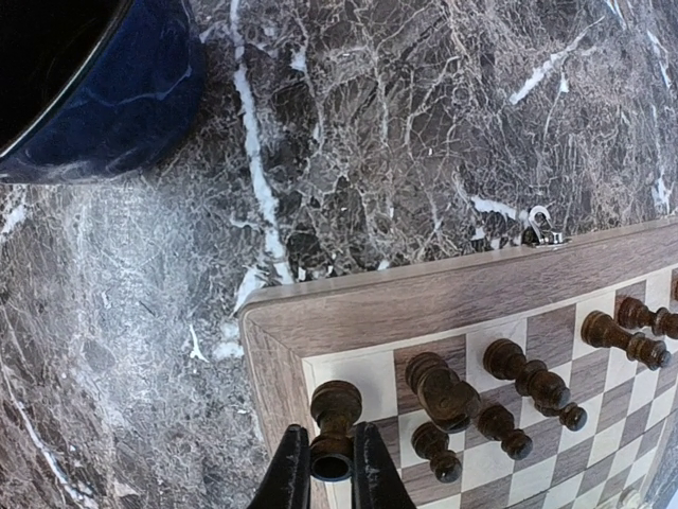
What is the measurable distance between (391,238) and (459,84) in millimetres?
78

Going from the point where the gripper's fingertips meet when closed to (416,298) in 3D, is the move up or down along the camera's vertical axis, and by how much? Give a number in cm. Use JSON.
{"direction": "up", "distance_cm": 3.6}

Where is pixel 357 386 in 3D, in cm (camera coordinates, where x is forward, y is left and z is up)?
(13.1, -1.1, -5.0)

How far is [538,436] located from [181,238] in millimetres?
195

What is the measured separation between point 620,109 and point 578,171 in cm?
6.1

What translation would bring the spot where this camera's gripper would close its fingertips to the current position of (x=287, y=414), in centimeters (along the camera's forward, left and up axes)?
(3.6, 1.6, -0.9)

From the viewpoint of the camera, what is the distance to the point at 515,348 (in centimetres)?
12.8

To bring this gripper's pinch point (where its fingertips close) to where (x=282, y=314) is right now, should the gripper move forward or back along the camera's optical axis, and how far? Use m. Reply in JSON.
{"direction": "forward", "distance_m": 0.031}

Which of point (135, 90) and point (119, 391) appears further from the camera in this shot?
point (119, 391)

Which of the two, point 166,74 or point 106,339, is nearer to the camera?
point 166,74

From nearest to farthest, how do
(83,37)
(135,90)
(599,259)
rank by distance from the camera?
(135,90) → (83,37) → (599,259)

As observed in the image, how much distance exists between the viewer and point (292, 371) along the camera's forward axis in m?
0.13

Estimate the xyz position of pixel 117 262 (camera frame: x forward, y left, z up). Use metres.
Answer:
(0.138, 0.091, -0.003)

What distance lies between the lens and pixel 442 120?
14.7 cm

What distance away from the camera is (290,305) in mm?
124

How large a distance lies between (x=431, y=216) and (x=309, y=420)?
9.8 cm

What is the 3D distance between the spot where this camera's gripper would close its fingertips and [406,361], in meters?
0.05

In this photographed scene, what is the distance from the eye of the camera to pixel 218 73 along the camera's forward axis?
13.3cm

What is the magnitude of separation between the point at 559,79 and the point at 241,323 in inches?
7.73

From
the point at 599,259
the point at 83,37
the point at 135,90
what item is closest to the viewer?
the point at 135,90

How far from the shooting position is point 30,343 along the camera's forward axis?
0.446ft

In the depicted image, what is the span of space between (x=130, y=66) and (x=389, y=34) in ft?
0.38

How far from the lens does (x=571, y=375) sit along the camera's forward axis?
0.15 m

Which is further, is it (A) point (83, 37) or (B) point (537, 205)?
(B) point (537, 205)

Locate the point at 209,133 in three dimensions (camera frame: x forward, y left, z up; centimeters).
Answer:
(13.6, 4.9, 4.9)

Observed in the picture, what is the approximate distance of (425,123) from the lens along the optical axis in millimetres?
146

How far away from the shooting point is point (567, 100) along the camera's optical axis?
0.504 feet
